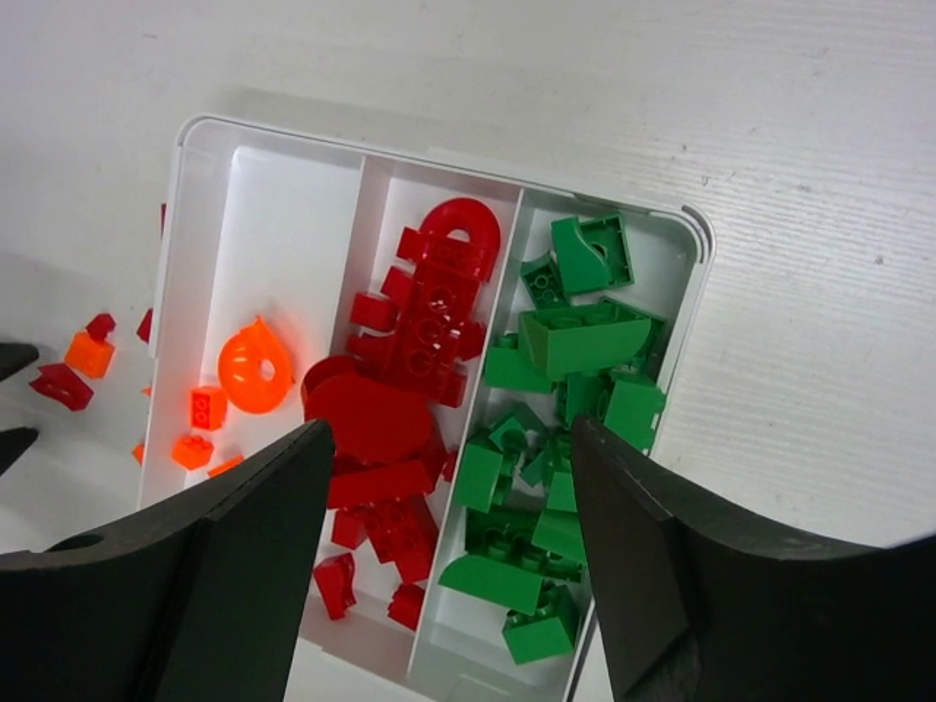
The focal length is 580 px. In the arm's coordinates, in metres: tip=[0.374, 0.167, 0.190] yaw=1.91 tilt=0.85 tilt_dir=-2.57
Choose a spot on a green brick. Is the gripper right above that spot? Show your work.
Green brick: pixel (544, 635)
Going straight down, the gripper lands at: (529, 382)
Gap right in the picture ≈ 0.005 m
Gap up in the picture ≈ -0.125 m
Picture right, in the arm's axes = (cos(yaw), sin(yaw)) = (cos(1.91), sin(1.91)) = (-0.333, 0.943)
Picture up, in the arm's axes = (-sin(yaw), cos(yaw)) = (-0.943, -0.333)
Move = gap right * picture right + gap up * picture up = 0.005 * (-0.333, 0.943) + (-0.125) * (-0.943, -0.333) = (0.116, 0.046) m
Goal = tip + move = (0.374, 0.167) + (0.116, 0.046) = (0.490, 0.213) m
Distance to move = sqrt(0.116^2 + 0.046^2) = 0.125 m
Lined up (within 0.02 m)? 0.125 >= 0.02, so no
